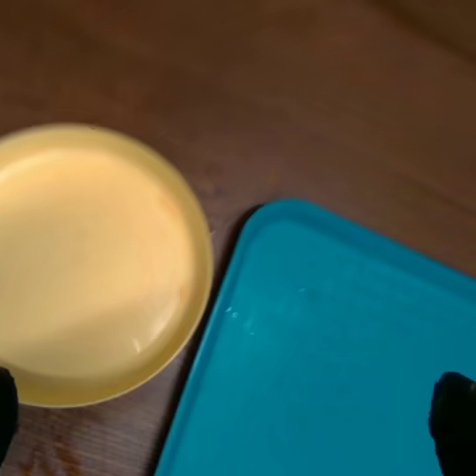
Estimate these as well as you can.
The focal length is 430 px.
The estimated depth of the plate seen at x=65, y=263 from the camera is 30 cm.
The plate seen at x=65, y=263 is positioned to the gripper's left.
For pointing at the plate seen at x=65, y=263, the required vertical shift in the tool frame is down.
